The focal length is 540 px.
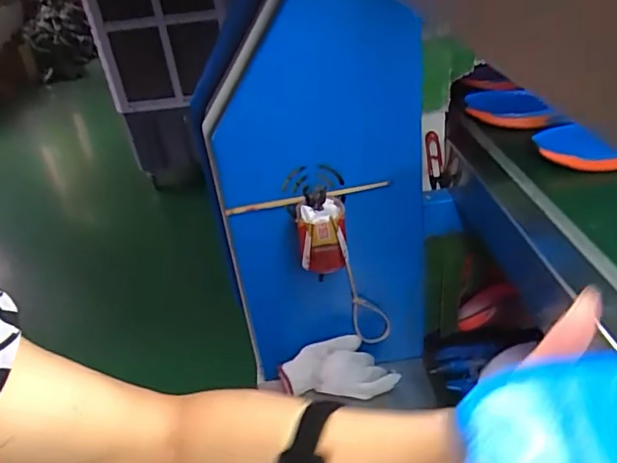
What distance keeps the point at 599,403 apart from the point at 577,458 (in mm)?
33

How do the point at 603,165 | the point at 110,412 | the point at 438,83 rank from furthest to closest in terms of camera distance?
the point at 438,83 → the point at 603,165 → the point at 110,412

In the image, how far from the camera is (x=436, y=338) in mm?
921

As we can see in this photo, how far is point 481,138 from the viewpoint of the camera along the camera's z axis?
76.3 centimetres

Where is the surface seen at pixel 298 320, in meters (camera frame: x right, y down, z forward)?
(-0.016, 0.155, 0.933)

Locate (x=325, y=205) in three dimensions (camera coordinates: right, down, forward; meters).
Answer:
(0.023, -0.035, 0.724)

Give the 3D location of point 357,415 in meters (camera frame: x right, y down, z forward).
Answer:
(0.034, 0.128, 0.371)

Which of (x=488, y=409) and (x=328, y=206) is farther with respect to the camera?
(x=328, y=206)

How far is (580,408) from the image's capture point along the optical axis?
0.266 meters

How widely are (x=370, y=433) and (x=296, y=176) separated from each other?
44.9cm

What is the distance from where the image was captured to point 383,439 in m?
0.347

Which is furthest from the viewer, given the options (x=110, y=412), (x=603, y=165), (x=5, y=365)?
(x=603, y=165)

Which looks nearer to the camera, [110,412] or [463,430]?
[463,430]

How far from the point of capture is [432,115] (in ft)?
2.422

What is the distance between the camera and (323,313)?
911mm

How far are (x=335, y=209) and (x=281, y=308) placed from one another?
283 millimetres

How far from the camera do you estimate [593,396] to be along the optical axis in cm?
27.0

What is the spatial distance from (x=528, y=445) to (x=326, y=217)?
456 millimetres

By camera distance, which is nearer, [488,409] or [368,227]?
[488,409]

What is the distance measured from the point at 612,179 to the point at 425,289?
0.344 metres

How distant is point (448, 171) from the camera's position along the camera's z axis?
0.788 meters

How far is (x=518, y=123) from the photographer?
2.463 ft

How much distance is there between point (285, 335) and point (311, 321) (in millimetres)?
63
